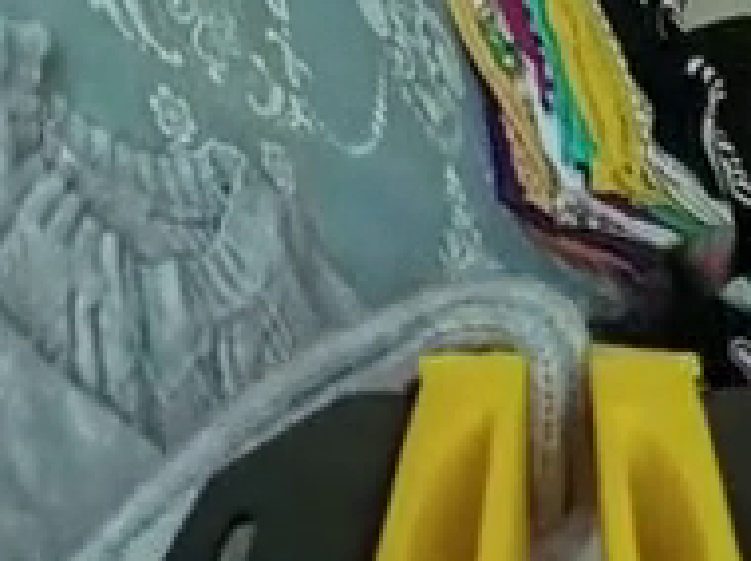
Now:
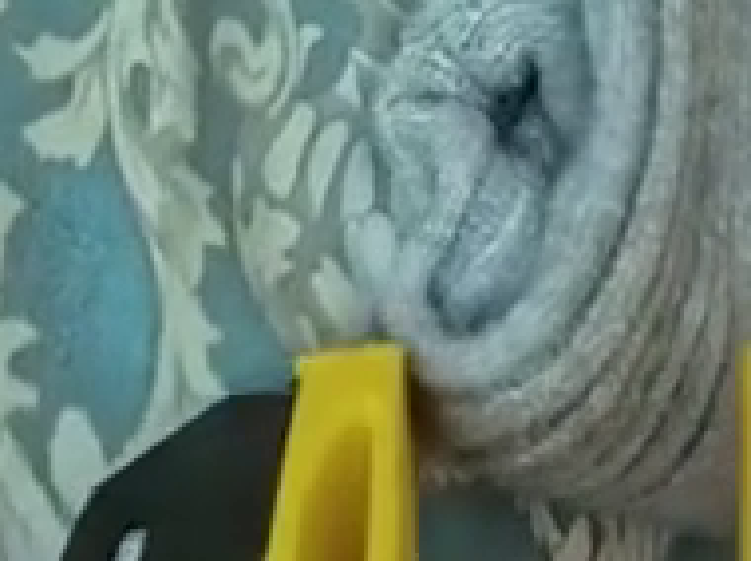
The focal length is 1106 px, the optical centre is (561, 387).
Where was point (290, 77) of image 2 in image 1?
out of view
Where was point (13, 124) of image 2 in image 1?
out of view
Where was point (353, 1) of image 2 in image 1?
out of view
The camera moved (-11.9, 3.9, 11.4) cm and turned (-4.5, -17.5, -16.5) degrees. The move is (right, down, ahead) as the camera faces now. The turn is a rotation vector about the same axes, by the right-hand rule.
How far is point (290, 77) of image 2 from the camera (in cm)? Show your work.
In image 1: out of view, so can't triangulate
Depth by eye ≈ 16.5 cm
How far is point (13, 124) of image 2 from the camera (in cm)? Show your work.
In image 1: out of view, so can't triangulate
Depth by eye ≈ 12.3 cm
